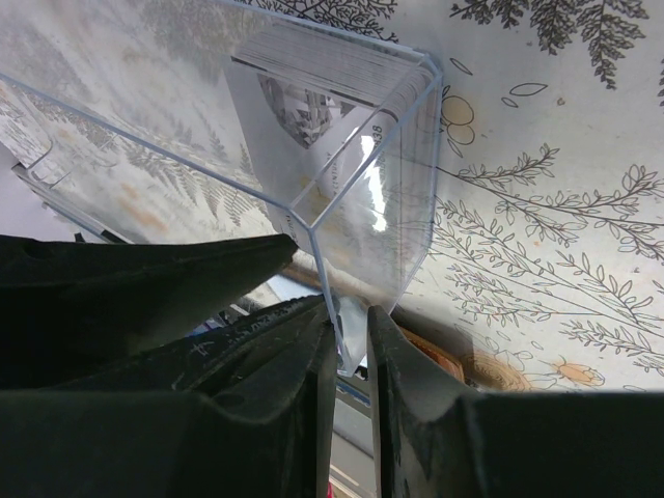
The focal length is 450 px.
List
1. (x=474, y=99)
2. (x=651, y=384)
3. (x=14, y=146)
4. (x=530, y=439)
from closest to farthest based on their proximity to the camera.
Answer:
(x=530, y=439) → (x=474, y=99) → (x=651, y=384) → (x=14, y=146)

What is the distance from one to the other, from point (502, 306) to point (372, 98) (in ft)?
0.380

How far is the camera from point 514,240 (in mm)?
152

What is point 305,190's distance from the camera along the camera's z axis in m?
0.149

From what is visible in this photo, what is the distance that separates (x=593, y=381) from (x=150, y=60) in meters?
0.239

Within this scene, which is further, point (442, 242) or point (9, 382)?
point (442, 242)

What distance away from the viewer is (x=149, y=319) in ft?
0.483

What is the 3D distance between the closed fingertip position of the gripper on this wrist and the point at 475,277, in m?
0.062

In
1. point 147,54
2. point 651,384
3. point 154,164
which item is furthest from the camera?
point 154,164

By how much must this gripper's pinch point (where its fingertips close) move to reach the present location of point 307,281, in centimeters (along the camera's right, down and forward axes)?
(-2.2, 0.0, 13.3)

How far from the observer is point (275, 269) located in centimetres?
16.7

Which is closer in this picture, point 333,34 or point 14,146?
point 333,34

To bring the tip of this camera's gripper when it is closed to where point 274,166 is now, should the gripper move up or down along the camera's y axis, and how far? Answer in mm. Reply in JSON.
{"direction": "up", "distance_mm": 47}

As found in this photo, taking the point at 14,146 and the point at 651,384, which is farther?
the point at 14,146

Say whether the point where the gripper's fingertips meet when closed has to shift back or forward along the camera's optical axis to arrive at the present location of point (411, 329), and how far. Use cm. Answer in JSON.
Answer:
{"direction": "forward", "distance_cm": 10.8}

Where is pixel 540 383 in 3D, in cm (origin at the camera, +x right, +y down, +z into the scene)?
(10.3, 6.6, 21.5)

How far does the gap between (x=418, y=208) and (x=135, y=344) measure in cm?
10.7

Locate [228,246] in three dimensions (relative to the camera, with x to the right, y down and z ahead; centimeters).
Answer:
(-3.4, -0.1, 14.9)

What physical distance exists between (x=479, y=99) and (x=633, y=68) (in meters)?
0.037

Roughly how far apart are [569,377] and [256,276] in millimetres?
146

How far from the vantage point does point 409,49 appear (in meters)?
0.119

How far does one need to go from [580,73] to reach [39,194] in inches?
30.76

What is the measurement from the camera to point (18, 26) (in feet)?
0.854

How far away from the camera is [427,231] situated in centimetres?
17.3

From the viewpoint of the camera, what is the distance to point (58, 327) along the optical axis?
0.128 metres

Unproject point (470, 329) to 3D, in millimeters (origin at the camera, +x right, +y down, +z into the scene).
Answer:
(68, 39, 216)

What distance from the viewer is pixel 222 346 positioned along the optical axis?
128 millimetres
